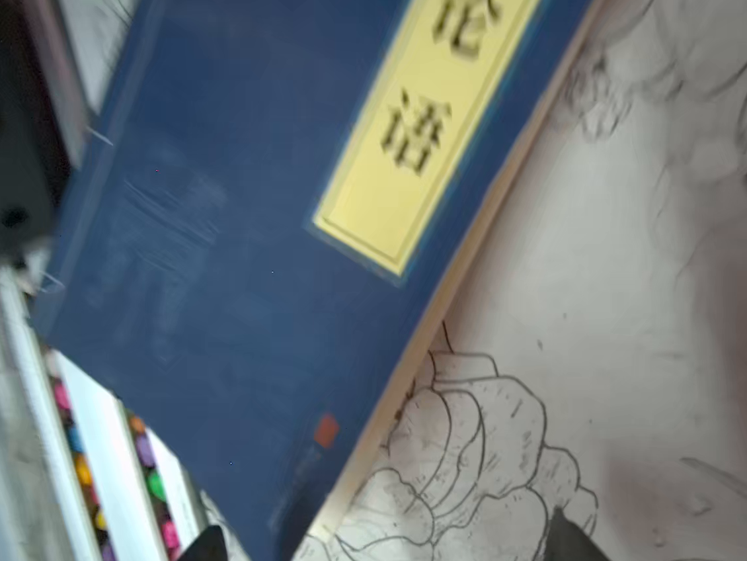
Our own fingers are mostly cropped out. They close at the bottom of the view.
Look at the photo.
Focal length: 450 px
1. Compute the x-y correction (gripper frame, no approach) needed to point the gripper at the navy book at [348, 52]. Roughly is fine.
left 1 cm, up 9 cm
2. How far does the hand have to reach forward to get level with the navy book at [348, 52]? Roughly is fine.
7 cm
